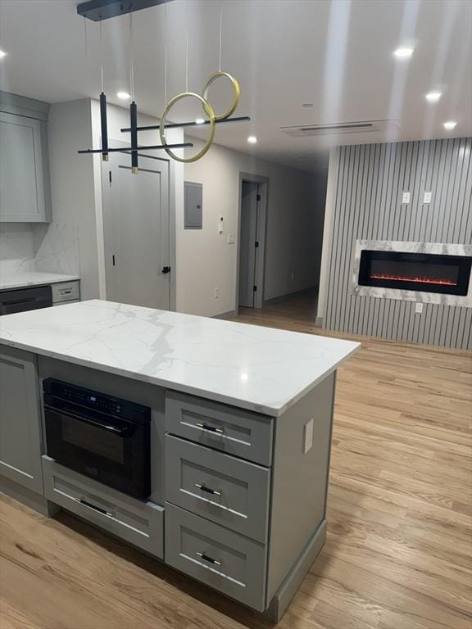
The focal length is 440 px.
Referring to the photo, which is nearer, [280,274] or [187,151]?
[187,151]

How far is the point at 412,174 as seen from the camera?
215 inches

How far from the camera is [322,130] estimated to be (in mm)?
4746

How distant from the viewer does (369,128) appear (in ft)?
15.0

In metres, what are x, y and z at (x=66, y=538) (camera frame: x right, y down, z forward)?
(-0.81, 1.07, 2.12)

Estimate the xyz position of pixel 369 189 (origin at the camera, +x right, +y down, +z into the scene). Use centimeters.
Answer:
(171, -161, 572)

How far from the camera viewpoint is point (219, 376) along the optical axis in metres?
1.62

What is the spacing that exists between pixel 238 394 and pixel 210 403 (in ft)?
0.44

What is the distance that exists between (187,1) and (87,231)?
7.92 feet

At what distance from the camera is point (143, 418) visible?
173cm

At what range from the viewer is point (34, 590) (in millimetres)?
1814

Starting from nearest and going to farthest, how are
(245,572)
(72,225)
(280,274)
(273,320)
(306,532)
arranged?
(245,572) → (306,532) → (72,225) → (273,320) → (280,274)

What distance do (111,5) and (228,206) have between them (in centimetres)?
414

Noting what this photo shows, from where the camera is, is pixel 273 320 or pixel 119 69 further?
pixel 273 320

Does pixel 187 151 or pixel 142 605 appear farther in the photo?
pixel 187 151

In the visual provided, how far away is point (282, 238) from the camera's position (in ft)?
26.1

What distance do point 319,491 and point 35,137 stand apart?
13.0ft

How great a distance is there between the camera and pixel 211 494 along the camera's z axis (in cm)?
160

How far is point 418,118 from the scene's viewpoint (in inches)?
163

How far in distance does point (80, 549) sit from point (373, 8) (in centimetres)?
295

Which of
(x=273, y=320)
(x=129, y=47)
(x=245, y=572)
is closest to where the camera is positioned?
(x=245, y=572)

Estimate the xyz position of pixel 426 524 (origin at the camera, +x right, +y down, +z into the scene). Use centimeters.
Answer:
(98, 109, 229)

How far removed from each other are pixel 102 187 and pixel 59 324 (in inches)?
85.9
